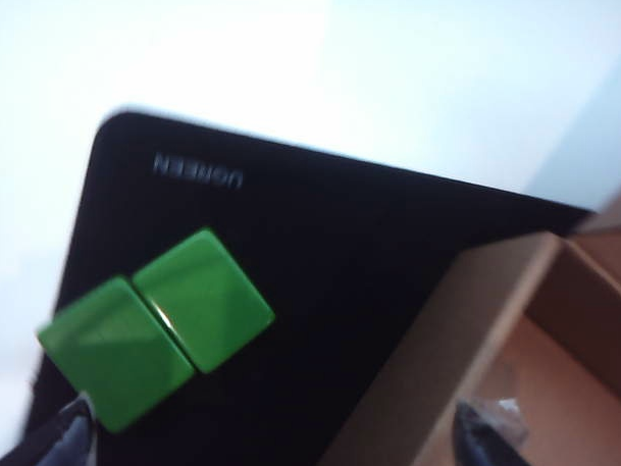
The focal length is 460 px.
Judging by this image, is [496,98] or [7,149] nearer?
[7,149]

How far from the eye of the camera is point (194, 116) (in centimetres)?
20.0

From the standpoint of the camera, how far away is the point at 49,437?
83 millimetres

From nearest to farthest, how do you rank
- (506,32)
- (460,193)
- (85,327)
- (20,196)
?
(85,327)
(20,196)
(460,193)
(506,32)

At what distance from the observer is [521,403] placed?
0.21 meters

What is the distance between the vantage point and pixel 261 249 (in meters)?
0.19

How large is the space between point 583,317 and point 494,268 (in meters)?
0.04

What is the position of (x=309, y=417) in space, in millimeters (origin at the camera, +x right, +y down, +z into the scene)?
(0, 75, 188)

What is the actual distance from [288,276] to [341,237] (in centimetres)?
3.0

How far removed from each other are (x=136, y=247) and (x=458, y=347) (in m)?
0.13

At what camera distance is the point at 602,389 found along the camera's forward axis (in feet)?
0.71

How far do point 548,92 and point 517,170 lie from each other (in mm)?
50

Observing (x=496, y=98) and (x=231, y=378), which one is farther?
(x=496, y=98)

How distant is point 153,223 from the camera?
0.19 meters

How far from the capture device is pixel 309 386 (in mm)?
190

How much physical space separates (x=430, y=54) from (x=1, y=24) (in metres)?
0.19

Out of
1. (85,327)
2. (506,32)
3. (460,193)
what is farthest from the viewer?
(506,32)

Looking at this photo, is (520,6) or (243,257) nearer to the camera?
(243,257)

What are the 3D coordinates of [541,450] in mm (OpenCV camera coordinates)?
(104, 98, 207)

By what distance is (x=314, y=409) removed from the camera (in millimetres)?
189

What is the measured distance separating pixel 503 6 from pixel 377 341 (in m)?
0.19

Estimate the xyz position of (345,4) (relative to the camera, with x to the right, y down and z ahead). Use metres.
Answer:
(0.017, -0.111, 0.227)

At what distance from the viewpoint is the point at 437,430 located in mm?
135
